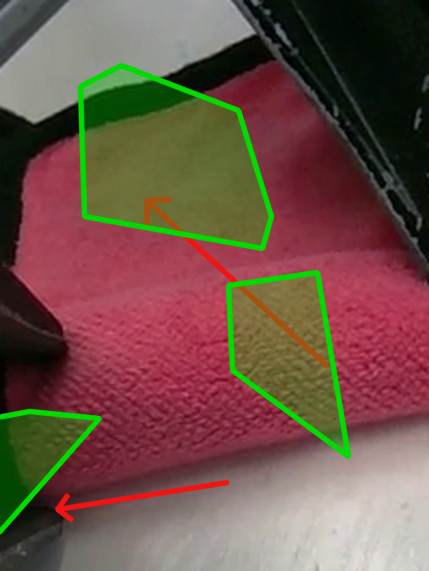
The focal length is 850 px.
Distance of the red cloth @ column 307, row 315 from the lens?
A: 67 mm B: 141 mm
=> B
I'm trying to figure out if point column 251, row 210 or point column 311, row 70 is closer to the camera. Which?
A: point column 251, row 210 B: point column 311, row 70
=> B
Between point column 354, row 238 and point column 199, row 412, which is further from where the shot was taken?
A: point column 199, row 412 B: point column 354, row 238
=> B
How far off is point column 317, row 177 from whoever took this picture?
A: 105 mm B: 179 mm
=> B
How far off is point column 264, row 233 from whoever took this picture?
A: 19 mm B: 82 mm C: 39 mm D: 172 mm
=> D
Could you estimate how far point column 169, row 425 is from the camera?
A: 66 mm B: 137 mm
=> B
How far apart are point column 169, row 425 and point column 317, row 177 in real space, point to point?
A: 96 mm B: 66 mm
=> B
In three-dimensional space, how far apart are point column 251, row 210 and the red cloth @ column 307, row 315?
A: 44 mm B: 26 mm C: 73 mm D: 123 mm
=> A
